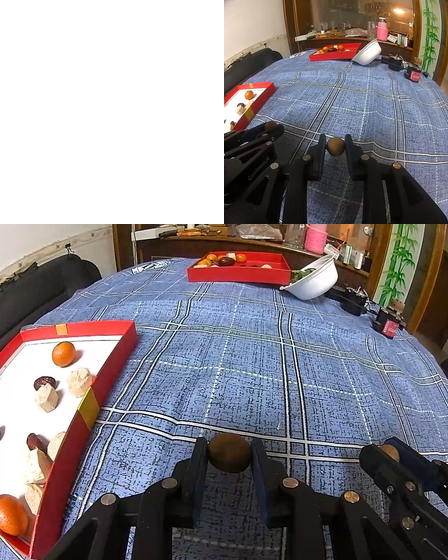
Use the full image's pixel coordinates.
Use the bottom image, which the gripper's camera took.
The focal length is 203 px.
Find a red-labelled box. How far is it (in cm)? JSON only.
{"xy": [389, 325], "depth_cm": 30.8}
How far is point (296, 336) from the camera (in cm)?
27.1
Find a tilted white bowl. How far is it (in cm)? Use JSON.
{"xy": [318, 281], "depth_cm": 31.1}
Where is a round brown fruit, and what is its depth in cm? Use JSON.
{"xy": [229, 453], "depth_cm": 10.6}
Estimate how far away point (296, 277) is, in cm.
37.1
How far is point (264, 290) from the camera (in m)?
0.397
